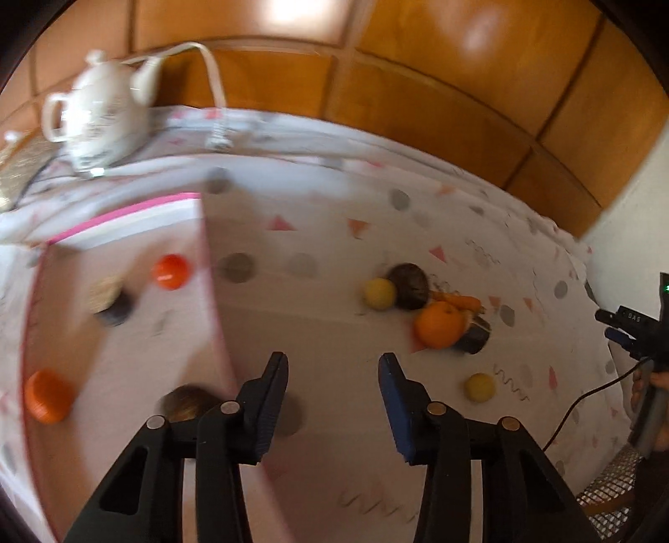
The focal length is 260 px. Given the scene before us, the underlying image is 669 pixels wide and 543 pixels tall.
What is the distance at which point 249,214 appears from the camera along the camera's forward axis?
238mm

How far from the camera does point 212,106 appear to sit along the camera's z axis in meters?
0.316

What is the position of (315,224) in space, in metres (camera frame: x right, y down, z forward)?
(-0.017, -0.067, 0.255)

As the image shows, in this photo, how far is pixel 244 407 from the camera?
7.2 cm

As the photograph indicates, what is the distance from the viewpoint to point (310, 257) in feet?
0.758

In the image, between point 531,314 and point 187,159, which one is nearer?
point 187,159

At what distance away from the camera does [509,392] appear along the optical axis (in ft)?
0.680

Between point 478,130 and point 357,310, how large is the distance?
39.9cm

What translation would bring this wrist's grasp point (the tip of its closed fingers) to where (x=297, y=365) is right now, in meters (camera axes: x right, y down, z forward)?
(-0.025, 0.018, 0.045)

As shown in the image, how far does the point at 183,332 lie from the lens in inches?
6.34

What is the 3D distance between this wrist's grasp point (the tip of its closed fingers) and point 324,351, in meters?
0.058

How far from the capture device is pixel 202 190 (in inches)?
9.27

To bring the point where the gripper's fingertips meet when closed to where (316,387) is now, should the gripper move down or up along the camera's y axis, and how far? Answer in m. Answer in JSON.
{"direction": "down", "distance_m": 0.032}

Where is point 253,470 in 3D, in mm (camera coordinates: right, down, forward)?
(-49, 111, 125)

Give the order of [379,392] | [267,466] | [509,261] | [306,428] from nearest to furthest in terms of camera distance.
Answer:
1. [267,466]
2. [306,428]
3. [379,392]
4. [509,261]

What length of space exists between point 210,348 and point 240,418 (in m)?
0.109

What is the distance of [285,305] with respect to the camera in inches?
7.81

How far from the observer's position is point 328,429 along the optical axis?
6.15 inches

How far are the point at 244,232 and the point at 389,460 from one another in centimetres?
22.7

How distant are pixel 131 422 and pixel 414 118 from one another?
0.512 m

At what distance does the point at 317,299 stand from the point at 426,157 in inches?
13.40

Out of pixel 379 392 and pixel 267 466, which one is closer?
pixel 267 466

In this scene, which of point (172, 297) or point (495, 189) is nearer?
point (172, 297)

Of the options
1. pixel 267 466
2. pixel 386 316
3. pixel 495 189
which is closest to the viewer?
pixel 267 466

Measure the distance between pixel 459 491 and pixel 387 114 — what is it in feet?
1.476

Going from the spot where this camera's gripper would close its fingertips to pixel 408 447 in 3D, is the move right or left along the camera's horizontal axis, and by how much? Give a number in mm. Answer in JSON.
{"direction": "right", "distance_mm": 22}

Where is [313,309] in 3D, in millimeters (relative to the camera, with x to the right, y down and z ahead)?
(-15, 15, 204)
